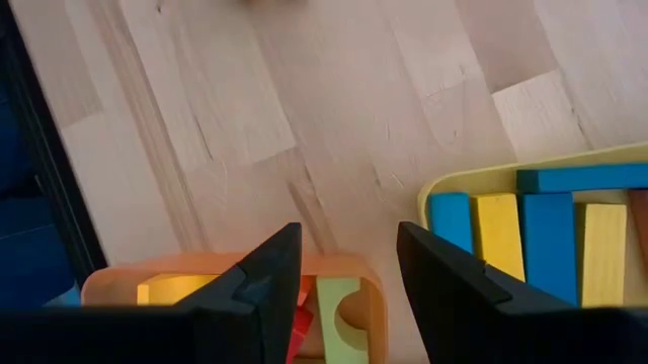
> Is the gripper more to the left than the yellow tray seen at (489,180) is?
yes
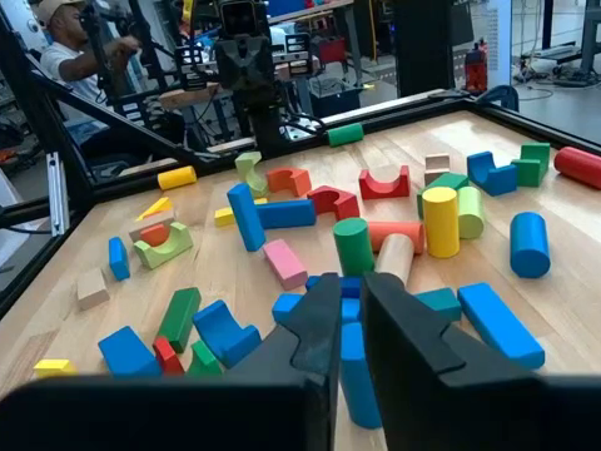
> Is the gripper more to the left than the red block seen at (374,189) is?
yes
